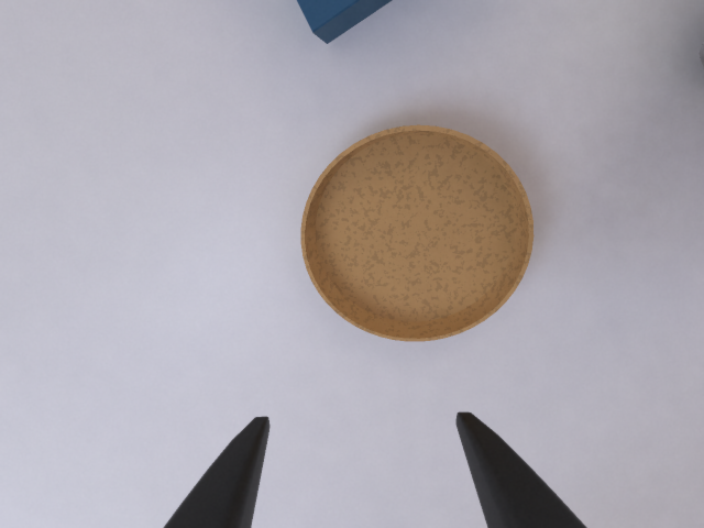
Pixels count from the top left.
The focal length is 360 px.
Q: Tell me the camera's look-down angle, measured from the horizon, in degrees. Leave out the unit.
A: 65
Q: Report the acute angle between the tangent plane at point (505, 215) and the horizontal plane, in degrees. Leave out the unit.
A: 0
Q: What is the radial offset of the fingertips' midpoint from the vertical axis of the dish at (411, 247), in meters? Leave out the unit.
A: 0.038
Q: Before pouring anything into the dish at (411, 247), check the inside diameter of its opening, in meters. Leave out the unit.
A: 0.097
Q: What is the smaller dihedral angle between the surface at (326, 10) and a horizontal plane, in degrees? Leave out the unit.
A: 0
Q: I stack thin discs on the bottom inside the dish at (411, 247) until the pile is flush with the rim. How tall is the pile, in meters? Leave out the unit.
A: 0.012
